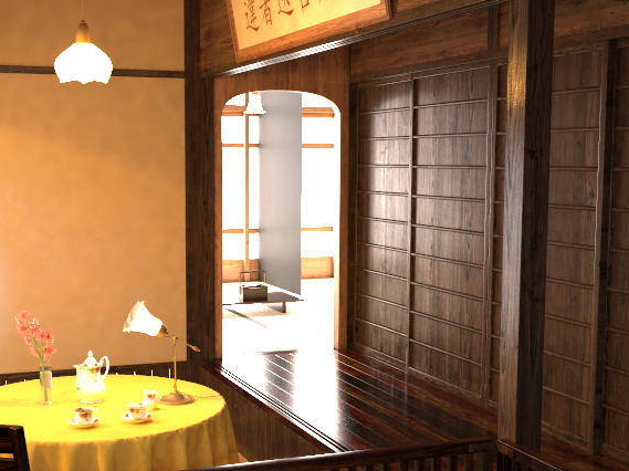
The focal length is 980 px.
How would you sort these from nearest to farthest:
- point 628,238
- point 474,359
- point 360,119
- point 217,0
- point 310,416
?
1. point 628,238
2. point 310,416
3. point 474,359
4. point 217,0
5. point 360,119

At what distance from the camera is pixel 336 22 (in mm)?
4669

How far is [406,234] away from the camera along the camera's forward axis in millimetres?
6705

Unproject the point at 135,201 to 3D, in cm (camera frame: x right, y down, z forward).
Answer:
(-124, -23, 676)

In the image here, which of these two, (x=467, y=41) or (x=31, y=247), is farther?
(x=31, y=247)

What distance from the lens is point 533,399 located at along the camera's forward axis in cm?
343

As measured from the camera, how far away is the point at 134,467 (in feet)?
13.6

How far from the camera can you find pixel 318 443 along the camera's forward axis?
503 centimetres

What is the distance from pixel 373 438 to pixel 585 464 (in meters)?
1.05

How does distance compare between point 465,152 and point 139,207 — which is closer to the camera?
point 465,152

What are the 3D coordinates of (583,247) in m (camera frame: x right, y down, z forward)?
(1.32, 0.06, 4.90)

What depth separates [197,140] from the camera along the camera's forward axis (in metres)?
6.90

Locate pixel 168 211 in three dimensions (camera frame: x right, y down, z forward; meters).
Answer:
(-1.03, -0.17, 6.86)

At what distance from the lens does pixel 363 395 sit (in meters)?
6.02

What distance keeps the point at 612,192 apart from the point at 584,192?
0.56 ft

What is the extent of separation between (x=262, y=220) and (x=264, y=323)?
3008 millimetres

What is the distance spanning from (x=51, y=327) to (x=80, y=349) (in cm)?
25

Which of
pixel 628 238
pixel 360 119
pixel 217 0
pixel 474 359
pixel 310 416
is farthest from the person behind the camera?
pixel 360 119

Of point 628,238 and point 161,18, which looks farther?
point 161,18

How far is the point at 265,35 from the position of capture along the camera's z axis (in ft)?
18.2

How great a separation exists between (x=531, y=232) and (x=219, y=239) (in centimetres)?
391

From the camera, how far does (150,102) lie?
6754 mm

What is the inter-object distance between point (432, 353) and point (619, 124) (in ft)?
7.05
